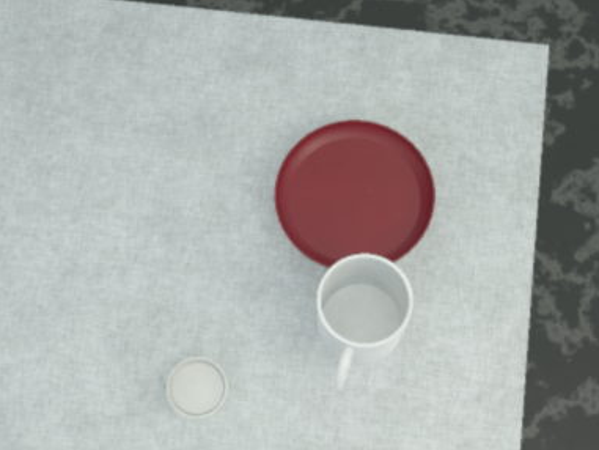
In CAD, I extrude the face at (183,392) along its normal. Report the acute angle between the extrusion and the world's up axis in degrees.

Approximately 1°.

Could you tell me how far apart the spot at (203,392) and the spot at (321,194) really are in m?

Approximately 0.25 m.

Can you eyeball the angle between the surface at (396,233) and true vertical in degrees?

Approximately 89°.

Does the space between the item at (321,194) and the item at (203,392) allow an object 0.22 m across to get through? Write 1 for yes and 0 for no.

0

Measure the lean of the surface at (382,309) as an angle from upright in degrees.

Approximately 90°.

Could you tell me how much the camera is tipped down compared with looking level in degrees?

Approximately 72°.

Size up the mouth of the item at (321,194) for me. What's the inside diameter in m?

Approximately 0.17 m.

